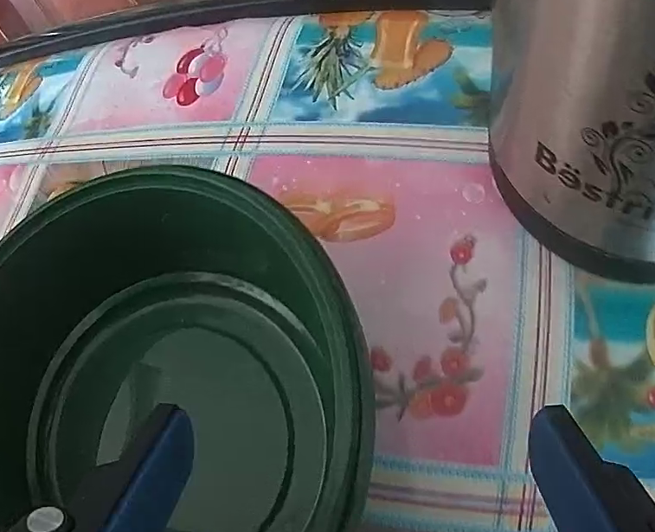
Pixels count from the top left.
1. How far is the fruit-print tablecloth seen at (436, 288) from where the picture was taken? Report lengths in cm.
19.5 centimeters.
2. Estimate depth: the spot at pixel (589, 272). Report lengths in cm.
18.3 centimeters.
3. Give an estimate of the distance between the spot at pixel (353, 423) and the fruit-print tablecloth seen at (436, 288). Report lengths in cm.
8.8 centimeters.
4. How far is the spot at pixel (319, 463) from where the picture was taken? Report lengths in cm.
17.3 centimeters.
